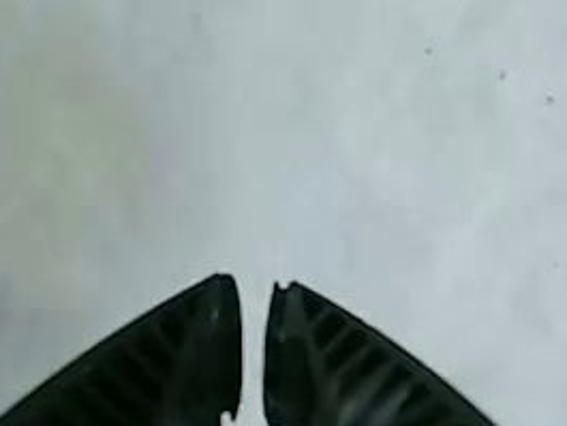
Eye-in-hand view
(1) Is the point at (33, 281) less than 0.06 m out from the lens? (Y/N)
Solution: N
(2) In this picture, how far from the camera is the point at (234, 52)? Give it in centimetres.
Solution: 16.3 cm
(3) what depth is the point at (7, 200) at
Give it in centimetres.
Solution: 15.2 cm
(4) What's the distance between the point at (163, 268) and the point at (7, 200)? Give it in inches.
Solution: 1.1 in
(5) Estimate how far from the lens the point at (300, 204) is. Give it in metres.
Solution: 0.165 m
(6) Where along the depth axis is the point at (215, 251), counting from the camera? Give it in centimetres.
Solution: 16.0 cm
